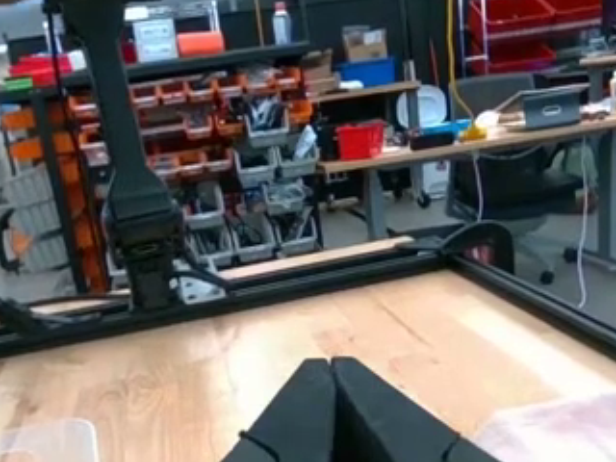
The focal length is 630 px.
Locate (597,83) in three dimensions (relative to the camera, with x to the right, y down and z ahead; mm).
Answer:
(1546, -783, 3481)

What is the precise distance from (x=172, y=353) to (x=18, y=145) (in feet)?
7.102

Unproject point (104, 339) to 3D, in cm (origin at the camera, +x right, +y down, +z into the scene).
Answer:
(-23.0, 12.3, 68.1)

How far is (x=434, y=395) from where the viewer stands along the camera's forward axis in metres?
0.485

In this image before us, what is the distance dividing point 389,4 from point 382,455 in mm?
4913

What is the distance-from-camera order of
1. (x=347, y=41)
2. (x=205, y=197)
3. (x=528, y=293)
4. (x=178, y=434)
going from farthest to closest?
(x=347, y=41) → (x=205, y=197) → (x=528, y=293) → (x=178, y=434)

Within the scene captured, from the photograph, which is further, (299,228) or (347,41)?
(347,41)

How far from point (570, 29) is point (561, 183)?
2.246 m

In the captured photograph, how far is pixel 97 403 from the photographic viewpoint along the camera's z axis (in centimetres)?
53.2

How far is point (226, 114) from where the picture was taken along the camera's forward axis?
2189 millimetres

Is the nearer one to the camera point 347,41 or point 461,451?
point 461,451

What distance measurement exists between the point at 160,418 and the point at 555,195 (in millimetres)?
2783

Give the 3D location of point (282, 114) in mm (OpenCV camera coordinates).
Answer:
(-95, -402, 2192)

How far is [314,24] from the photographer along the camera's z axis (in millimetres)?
4533

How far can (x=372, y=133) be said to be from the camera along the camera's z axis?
2349 mm

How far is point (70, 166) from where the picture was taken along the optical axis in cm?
238.6

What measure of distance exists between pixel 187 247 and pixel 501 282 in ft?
1.192

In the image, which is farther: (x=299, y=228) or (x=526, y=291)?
(x=299, y=228)

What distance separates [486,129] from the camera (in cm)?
253.5

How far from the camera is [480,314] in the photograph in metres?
0.625

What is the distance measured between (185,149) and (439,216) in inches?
70.14

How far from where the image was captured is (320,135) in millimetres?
2421

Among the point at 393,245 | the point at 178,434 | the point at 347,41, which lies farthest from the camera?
the point at 347,41
